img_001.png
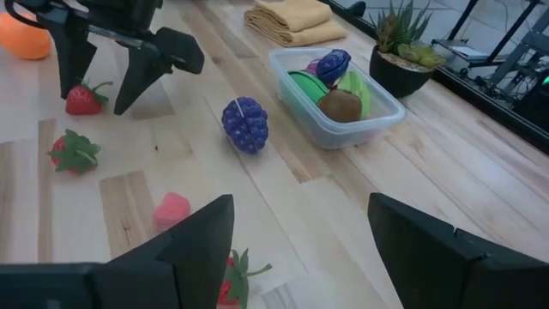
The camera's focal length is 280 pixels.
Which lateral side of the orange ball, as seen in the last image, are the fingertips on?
right
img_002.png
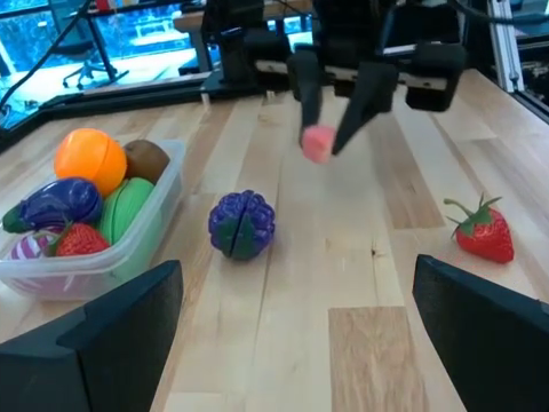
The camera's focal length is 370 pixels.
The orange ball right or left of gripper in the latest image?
left
